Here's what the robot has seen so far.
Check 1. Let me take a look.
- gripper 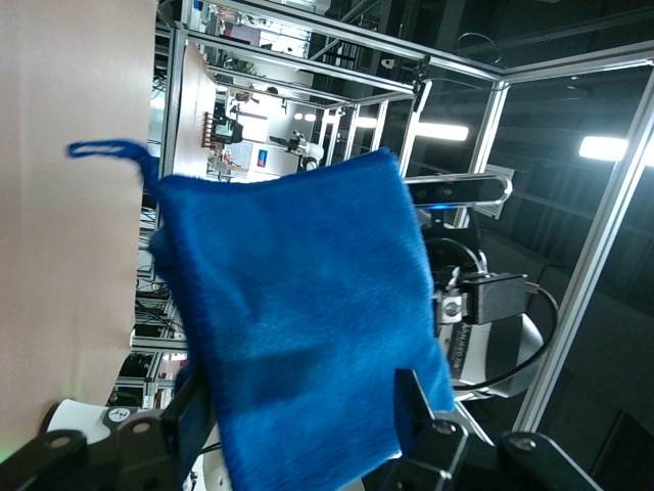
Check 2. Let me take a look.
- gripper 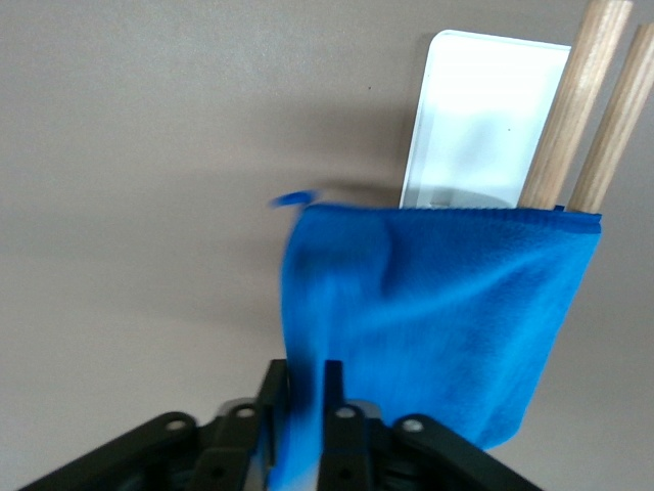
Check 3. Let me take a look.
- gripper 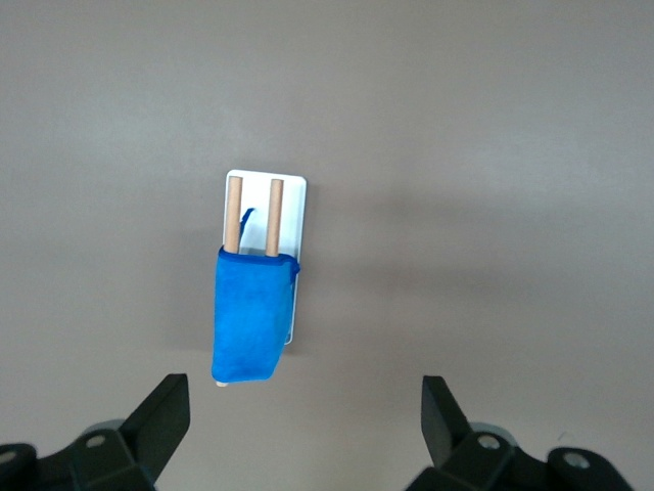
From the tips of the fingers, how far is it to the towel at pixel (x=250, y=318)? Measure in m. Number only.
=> 0.297
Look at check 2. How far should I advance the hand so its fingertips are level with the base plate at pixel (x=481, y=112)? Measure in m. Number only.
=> 0.137
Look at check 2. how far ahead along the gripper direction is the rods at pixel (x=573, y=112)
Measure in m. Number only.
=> 0.006
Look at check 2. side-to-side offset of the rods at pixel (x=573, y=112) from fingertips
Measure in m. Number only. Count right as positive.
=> +0.109
